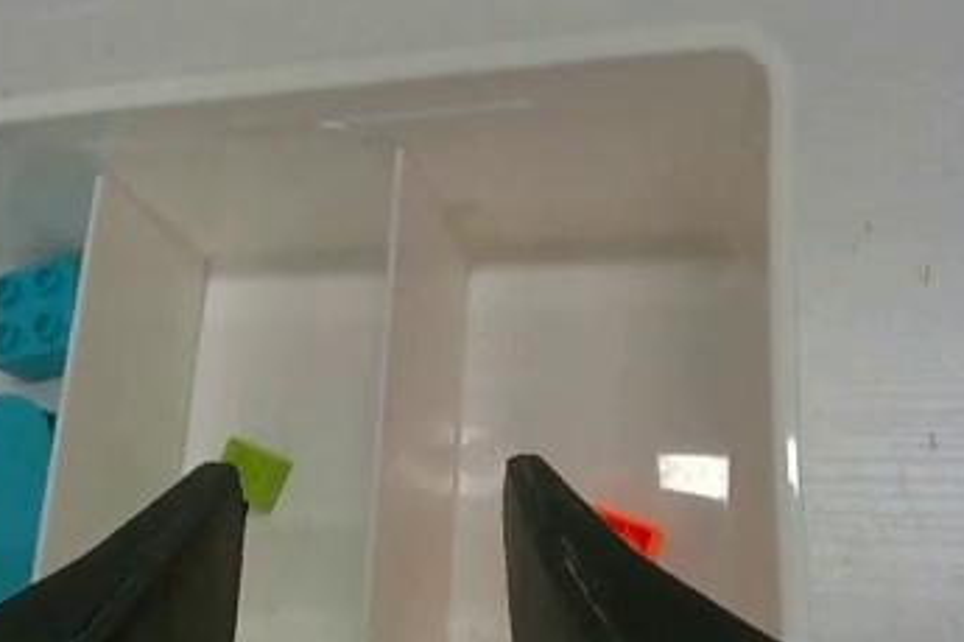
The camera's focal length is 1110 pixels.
Q: Tool tip moves 2 inches along its heading. Still short of the divider at (426, 263) afterwards?
1: No 2: Yes
A: 2
Q: The small teal brick at (34, 297) sits on which side of the fingers, left or right?
1: right 2: left
A: 2
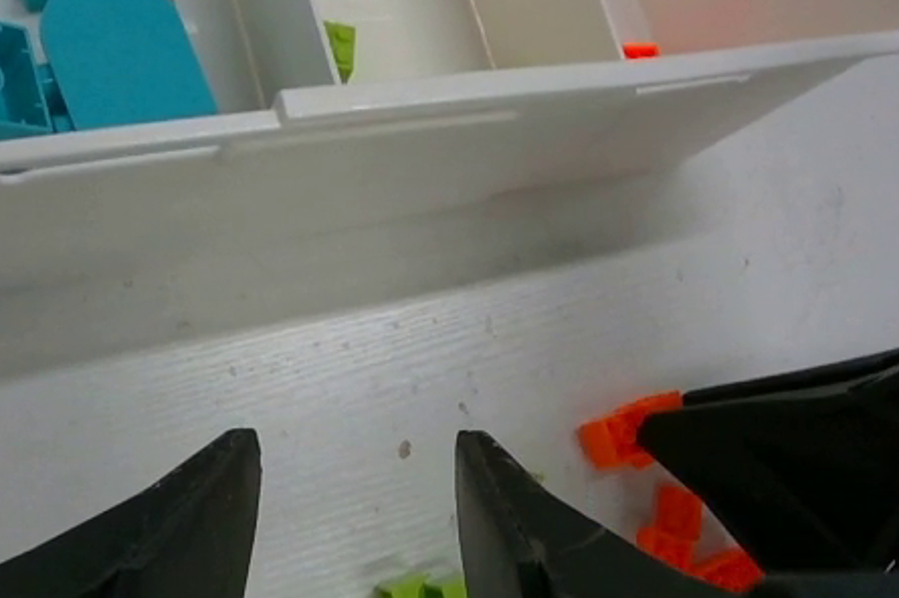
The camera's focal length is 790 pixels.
Q: Tool tip moves 1.3 inches along its heading. Still short of the orange lego at (607, 439) afterwards?
1: Yes 2: No
A: 1
Q: The orange lego at (607, 439) sits on which side of the fingers, left or right?
1: left 2: right
A: 2
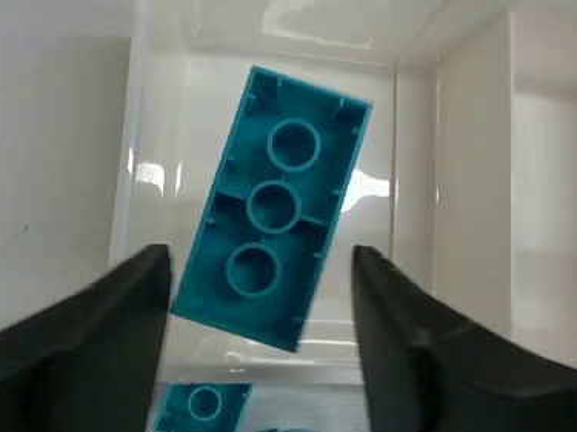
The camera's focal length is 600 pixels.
Q: Tool tip moves 7 inches along its heading. Still short of the white tray at (568, 172) afterwards?
1: No 2: Yes
A: 1
Q: The white tray at (568, 172) sits on which side of the fingers, left or right?
1: right 2: left
A: 1
